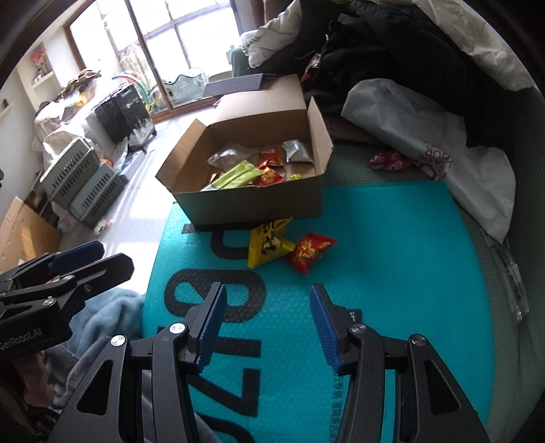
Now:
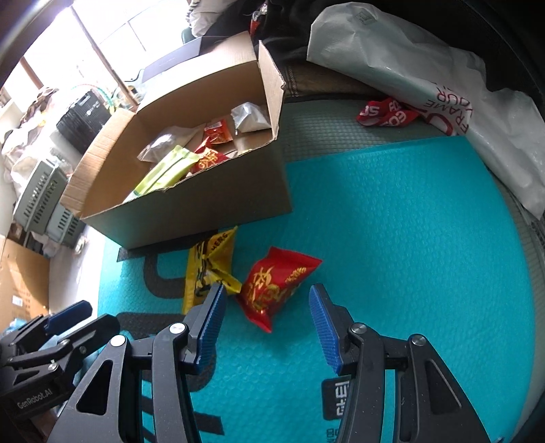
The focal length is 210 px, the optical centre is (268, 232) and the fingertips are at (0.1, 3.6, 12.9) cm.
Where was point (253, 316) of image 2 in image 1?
[297, 266]
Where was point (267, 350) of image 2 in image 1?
[301, 290]
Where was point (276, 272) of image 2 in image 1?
[313, 242]
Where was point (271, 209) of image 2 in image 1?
[310, 213]
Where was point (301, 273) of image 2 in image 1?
[327, 244]
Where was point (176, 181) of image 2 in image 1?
[244, 184]
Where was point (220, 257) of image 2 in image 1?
[279, 233]
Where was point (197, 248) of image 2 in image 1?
[263, 227]
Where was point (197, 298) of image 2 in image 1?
[263, 255]
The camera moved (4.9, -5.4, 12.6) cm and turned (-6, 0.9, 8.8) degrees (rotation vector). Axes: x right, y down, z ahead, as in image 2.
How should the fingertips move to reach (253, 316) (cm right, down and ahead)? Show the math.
In image 1: (297, 266)
Lens distortion: small
Without the rotation = (297, 266) rotated by (6, -0.9, -8.8) degrees = (296, 239)
Shift in y = 239 - 316 = -77 px
Pixels from centre = 239 - 232 = 7 px
Depth = (focal length * move down - pixels from centre * move ahead) / shift = (210 * (-5.4) - 7 * 12.6) / (-77) = (-1134 - 88.2) / (-77) = -1222.2 / (-77) = 15.9 cm
Right of the camera: about -1.2 cm
Down from the camera: about 6.6 cm
From the fingertips = (right, down, depth) - fingertips = (-1.2, 6.6, 15.9) - (0.1, 3.6, 12.9) = (-1.3, 3.0, 3.0) cm
Between the fingers? no
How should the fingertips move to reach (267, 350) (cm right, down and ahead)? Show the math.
In image 1: (301, 290)
Lens distortion: too large to triangulate
Depth: about 15.3 cm
Right of the camera: about -0.1 cm
Down from the camera: about 9.7 cm
From the fingertips = (right, down, depth) - fingertips = (-0.1, 9.7, 15.3) - (0.1, 3.6, 12.9) = (-0.2, 6.1, 2.4) cm
Between the fingers? no
